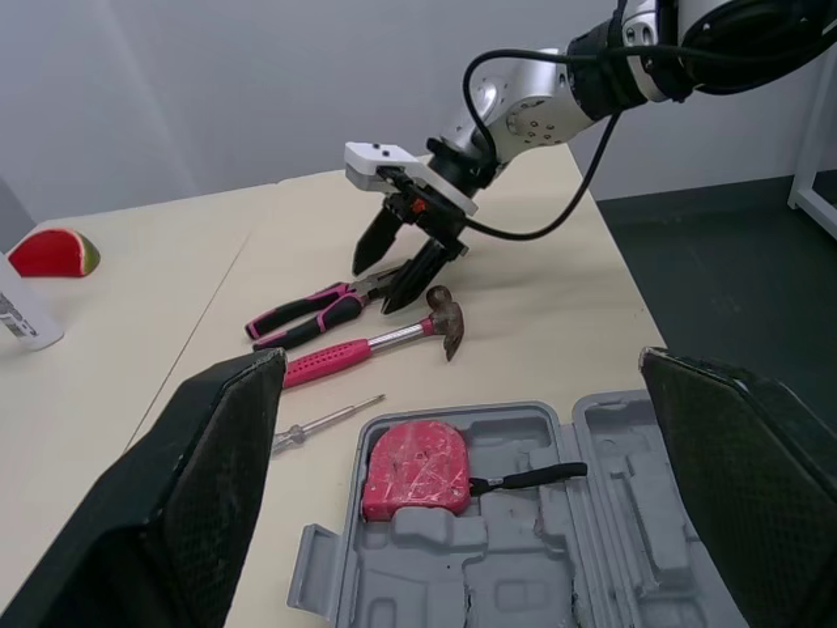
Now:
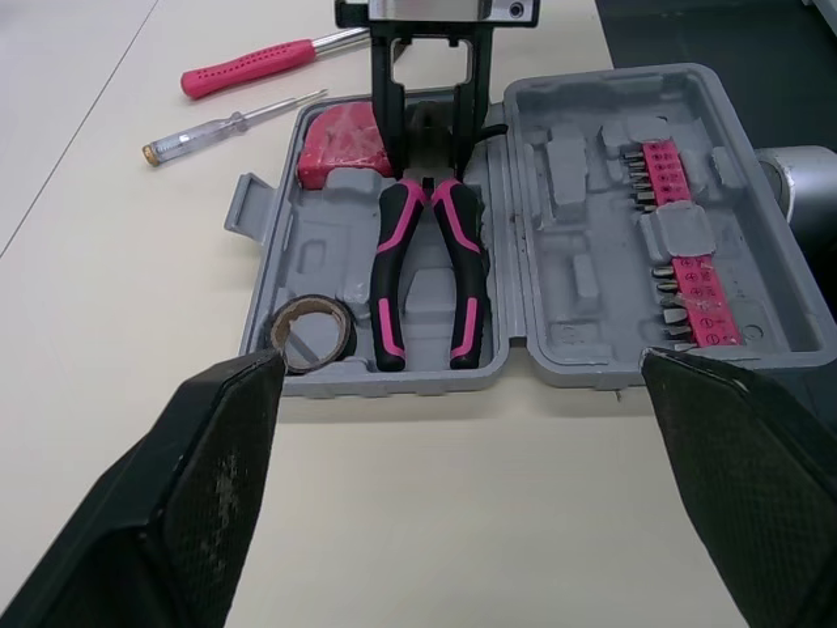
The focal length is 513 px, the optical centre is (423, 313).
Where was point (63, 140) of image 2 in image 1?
[121, 439]
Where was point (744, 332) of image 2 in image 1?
out of view
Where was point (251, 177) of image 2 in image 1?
[316, 529]
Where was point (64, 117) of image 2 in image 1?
[125, 410]
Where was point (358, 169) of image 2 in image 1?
[429, 508]
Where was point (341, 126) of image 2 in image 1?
[406, 451]
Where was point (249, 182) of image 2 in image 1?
[313, 536]
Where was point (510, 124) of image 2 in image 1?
[587, 457]
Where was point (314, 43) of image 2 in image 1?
[370, 342]
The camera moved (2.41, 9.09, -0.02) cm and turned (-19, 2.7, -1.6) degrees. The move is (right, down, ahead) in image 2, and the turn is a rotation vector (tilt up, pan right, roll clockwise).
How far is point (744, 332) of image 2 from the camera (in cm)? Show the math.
In image 1: out of view, so can't triangulate
Estimated depth: about 21.6 cm
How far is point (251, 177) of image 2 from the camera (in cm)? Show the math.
In image 1: (316, 529)
Lens distortion: small
Without the rotation = (316, 529) rotated by (19, -2.7, 1.6) degrees = (296, 345)
Shift in y = 345 - 177 = 168 px
Pixels from centre = 345 - 313 = 32 px
Depth = (focal length * move down - pixels from centre * move ahead) / shift = (513 * 9.09 - 32 * (-0.02)) / 168 = (4663.17 - (-0.64)) / 168 = 4663.81 / 168 = 27.8 cm
